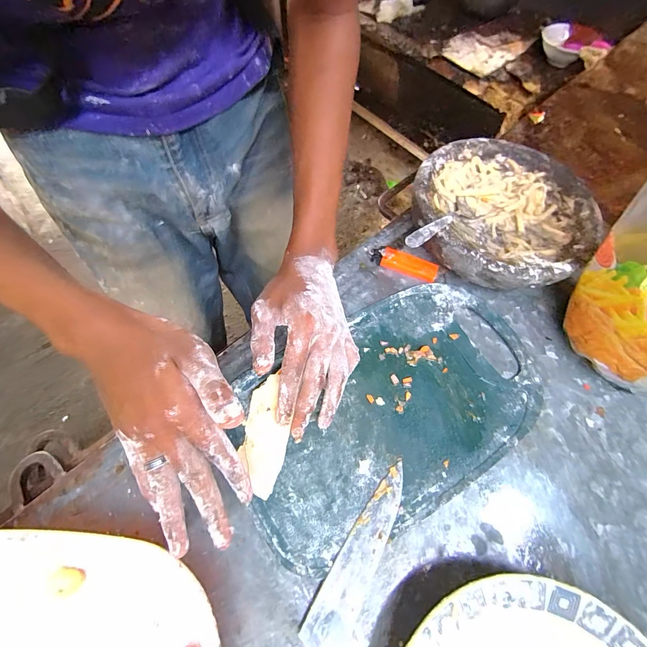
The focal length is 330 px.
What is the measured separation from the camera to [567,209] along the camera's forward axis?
1.281ft

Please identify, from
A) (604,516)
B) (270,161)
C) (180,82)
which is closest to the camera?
(604,516)

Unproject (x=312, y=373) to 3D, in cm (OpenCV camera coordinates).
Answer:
(-0.9, 4.4, 29.1)

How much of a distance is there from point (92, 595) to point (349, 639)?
0.619ft

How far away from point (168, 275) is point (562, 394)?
504 mm

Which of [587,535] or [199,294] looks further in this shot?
[199,294]

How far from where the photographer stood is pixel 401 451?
298mm

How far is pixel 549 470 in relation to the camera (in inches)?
11.65

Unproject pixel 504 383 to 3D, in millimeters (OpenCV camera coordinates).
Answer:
(178, 60, 330)

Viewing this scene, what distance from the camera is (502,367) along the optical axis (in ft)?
1.107

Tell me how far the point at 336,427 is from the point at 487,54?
44.86 inches

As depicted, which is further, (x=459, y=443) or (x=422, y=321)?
(x=422, y=321)

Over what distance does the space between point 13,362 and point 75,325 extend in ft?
4.084

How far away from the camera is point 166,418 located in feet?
0.749

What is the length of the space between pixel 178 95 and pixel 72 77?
84 mm

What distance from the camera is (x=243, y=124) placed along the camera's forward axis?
401mm

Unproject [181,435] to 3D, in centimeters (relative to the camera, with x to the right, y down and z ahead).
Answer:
(-10.2, 8.1, 24.0)

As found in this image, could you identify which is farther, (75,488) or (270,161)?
(270,161)

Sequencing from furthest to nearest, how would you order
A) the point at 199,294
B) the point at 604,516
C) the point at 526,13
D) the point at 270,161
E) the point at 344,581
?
the point at 526,13 > the point at 199,294 > the point at 270,161 > the point at 604,516 > the point at 344,581

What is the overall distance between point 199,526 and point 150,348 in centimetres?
15.5

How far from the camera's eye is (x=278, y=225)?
0.541 metres

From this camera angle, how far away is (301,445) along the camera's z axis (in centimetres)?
30.1

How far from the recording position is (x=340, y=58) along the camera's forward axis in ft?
0.994
